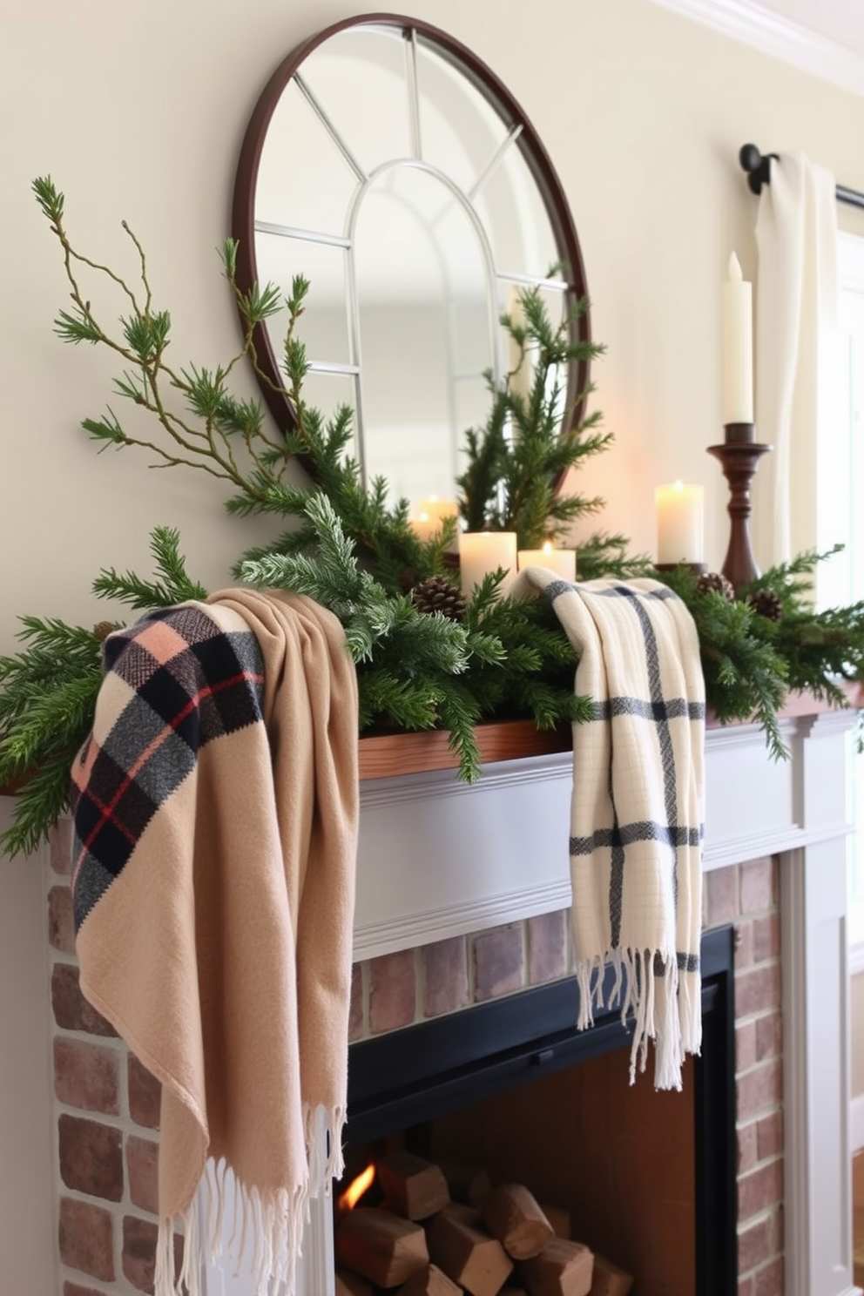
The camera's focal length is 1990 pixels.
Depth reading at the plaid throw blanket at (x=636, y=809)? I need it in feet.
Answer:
7.5
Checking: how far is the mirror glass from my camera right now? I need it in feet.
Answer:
8.6
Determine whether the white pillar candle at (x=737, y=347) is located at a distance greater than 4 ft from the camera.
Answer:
yes
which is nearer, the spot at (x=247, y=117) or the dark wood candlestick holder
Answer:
spot at (x=247, y=117)
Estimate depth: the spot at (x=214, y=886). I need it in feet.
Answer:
6.6
